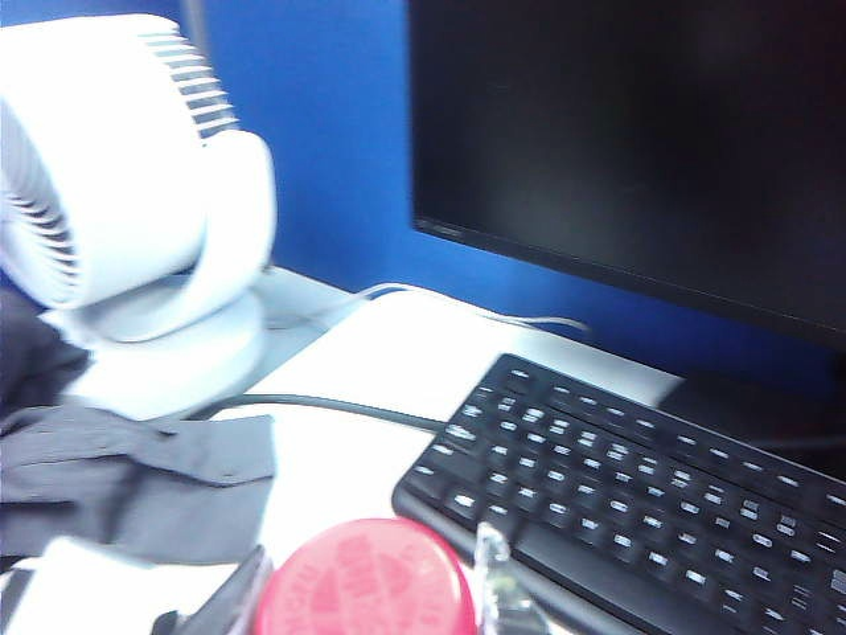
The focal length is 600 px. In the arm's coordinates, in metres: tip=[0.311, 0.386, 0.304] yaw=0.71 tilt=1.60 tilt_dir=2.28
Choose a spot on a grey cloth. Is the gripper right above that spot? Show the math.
Grey cloth: pixel (168, 490)
Going straight down, the gripper lands at: (374, 549)
Error right in the image ≈ -0.155 m
Error up in the image ≈ 0.196 m
Image right, in the arm's axes = (cos(yaw), sin(yaw)) = (cos(0.71), sin(0.71)) = (0.758, 0.652)
Image up, in the arm's axes = (-sin(yaw), cos(yaw)) = (-0.652, 0.758)
Move = error right * image right + error up * image up = -0.155 * (0.758, 0.652) + 0.196 * (-0.652, 0.758) = (-0.245, 0.048) m
Target = tip + move = (0.311, 0.386) + (-0.245, 0.048) = (0.066, 0.434) m
Length of the move = sqrt((-0.245)^2 + 0.048^2) = 0.250 m
Lined up (within 0.02 m)? 0.250 >= 0.02, so no
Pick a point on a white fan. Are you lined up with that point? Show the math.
White fan: pixel (136, 184)
Going straight down, the gripper lands at: (374, 549)
Error right in the image ≈ -0.192 m
Error up in the image ≈ 0.323 m
Image right, in the arm's axes = (cos(yaw), sin(yaw)) = (cos(0.71), sin(0.71)) = (0.758, 0.652)
Image up, in the arm's axes = (-sin(yaw), cos(yaw)) = (-0.652, 0.758)
Move = error right * image right + error up * image up = -0.192 * (0.758, 0.652) + 0.323 * (-0.652, 0.758) = (-0.356, 0.120) m
Target = tip + move = (0.311, 0.386) + (-0.356, 0.120) = (-0.045, 0.506) m
Length of the move = sqrt((-0.356)^2 + 0.120^2) = 0.376 m
Lined up (within 0.02 m)? 0.376 >= 0.02, so no
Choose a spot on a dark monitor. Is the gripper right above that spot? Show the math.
Dark monitor: pixel (651, 146)
Going straight down, the gripper lands at: (374, 549)
Error right in the image ≈ 0.113 m
Error up in the image ≈ 0.236 m
Image right, in the arm's axes = (cos(yaw), sin(yaw)) = (cos(0.71), sin(0.71)) = (0.758, 0.652)
Image up, in the arm's axes = (-sin(yaw), cos(yaw)) = (-0.652, 0.758)
Move = error right * image right + error up * image up = 0.113 * (0.758, 0.652) + 0.236 * (-0.652, 0.758) = (-0.068, 0.253) m
Target = tip + move = (0.311, 0.386) + (-0.068, 0.253) = (0.243, 0.639) m
Length of the move = sqrt((-0.068)^2 + 0.253^2) = 0.262 m
Lined up (within 0.02 m)? 0.262 >= 0.02, so no
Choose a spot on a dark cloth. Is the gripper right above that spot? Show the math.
Dark cloth: pixel (40, 363)
Going straight down, the gripper lands at: (374, 549)
Error right in the image ≈ -0.282 m
Error up in the image ≈ 0.294 m
Image right, in the arm's axes = (cos(yaw), sin(yaw)) = (cos(0.71), sin(0.71)) = (0.758, 0.652)
Image up, in the arm's axes = (-sin(yaw), cos(yaw)) = (-0.652, 0.758)
Move = error right * image right + error up * image up = -0.282 * (0.758, 0.652) + 0.294 * (-0.652, 0.758) = (-0.405, 0.039) m
Target = tip + move = (0.311, 0.386) + (-0.405, 0.039) = (-0.094, 0.425) m
Length of the move = sqrt((-0.405)^2 + 0.039^2) = 0.407 m
Lined up (within 0.02 m)? 0.407 >= 0.02, so no
